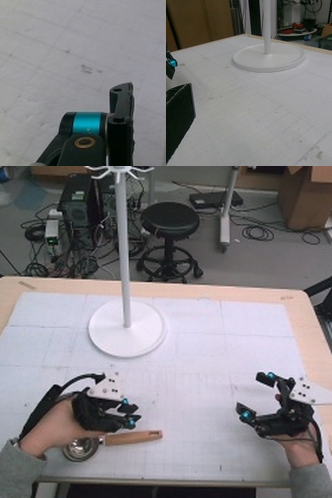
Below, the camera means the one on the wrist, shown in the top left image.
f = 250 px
real distance the spot at (78,23) to the spot at (54,52): 3.3 centimetres
real distance the spot at (117,122) to the spot at (90,96): 8.9 centimetres
real distance the spot at (97,148) to the spot at (32,137): 9.5 centimetres
farther object (the spot at (117,122) | the spot at (78,23)): The spot at (78,23)
depth to the spot at (26,40): 19.4 centimetres
the spot at (54,52) depth beyond the spot at (32,137): 3.0 centimetres
camera depth of the spot at (97,148): 6.7 centimetres
